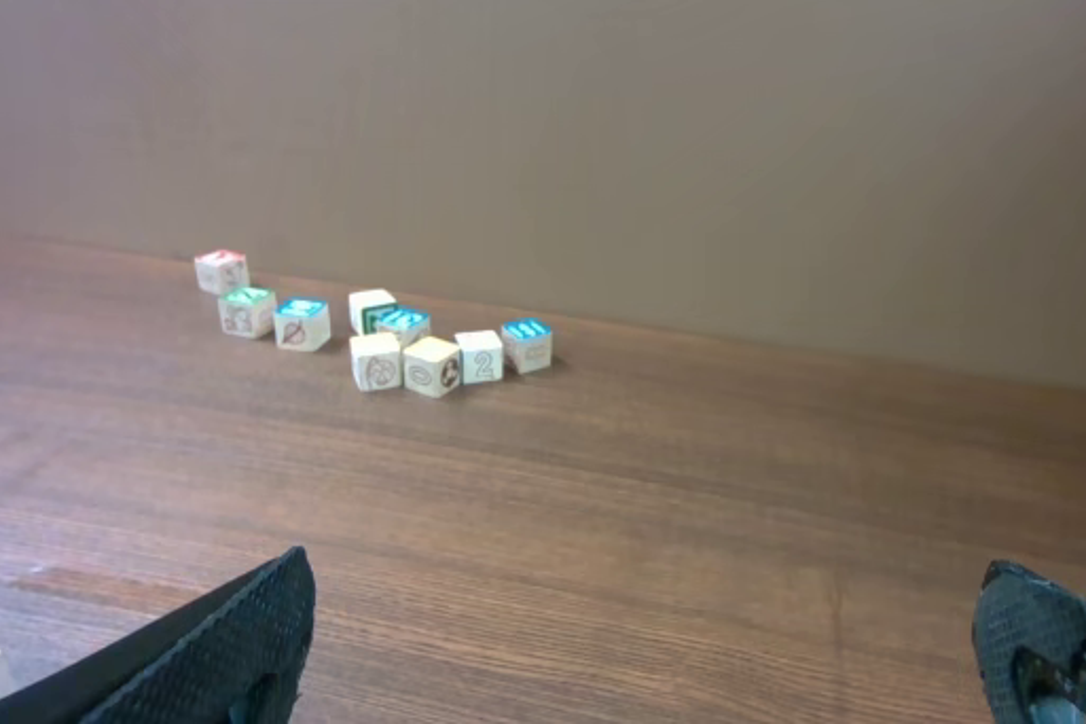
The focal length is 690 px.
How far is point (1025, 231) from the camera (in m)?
0.57
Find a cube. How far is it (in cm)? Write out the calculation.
Pixel: (432, 354)
Endpoints: (431, 337), (431, 396)
Size in the image = 396 - 337 = 59 px
Real size ~ 4.3 cm
Depth = focal length * real size / size in the image = 690 * 4.3 / 59 = 50.3 cm
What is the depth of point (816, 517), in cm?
41.0
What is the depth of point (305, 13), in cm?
56.4
